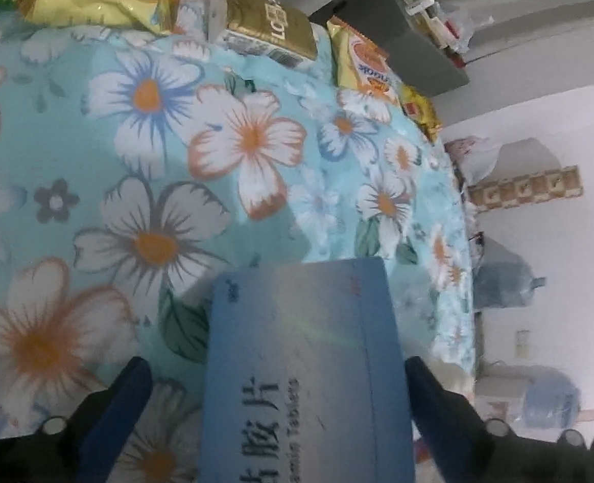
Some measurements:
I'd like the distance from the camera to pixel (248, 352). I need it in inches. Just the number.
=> 4.1
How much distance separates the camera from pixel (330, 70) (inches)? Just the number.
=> 9.6
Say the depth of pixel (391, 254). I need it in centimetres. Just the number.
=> 22.6
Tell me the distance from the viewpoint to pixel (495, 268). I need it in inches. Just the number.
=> 61.8
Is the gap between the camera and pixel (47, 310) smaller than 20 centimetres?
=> Yes
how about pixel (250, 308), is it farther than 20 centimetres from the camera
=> No
